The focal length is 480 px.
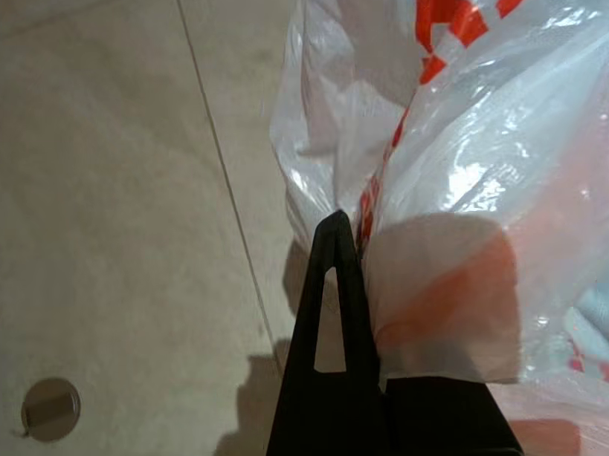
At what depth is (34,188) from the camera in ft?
1.691

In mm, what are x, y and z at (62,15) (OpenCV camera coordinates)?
(-280, -246, 572)

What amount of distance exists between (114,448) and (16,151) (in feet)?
1.085

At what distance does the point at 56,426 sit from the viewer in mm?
447

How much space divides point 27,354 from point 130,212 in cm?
17.0

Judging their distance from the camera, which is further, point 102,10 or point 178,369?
point 102,10

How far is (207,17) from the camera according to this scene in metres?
0.547

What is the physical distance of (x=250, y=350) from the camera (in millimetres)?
443

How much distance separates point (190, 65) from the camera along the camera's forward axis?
0.530 metres

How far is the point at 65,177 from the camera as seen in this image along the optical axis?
20.23 inches

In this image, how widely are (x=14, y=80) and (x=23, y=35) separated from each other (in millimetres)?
59

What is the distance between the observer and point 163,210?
490 mm

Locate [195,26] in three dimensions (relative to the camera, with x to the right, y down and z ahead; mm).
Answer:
(-121, -223, 546)

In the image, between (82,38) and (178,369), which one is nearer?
(178,369)

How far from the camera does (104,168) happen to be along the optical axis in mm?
511

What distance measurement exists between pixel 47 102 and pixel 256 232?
0.284 metres

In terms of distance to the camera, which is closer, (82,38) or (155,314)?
(155,314)

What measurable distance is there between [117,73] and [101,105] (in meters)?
0.041

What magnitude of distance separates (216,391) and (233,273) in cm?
11.0

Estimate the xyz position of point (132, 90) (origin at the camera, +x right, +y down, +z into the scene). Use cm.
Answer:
(-18.6, -14.8, 53.2)

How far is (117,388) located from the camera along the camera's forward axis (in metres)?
0.449
